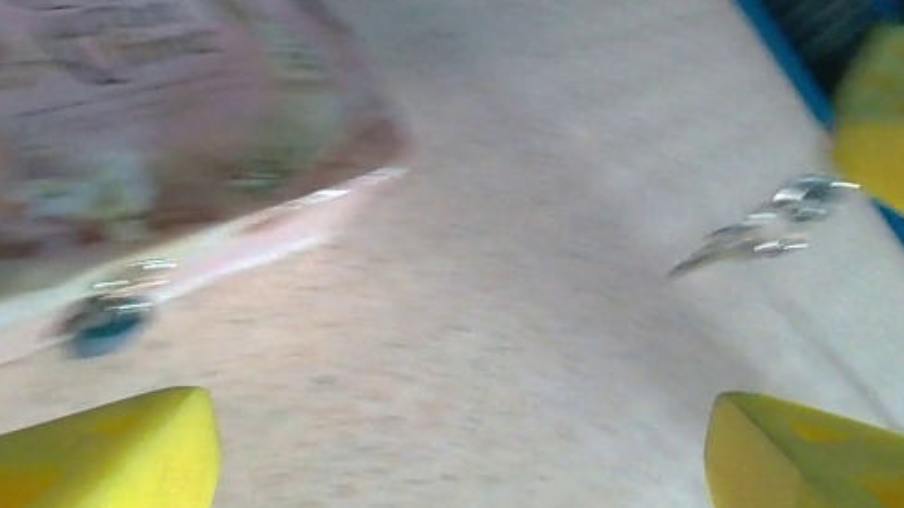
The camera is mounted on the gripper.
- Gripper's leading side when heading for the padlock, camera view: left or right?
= left
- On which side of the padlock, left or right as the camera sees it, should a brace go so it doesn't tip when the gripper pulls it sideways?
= right
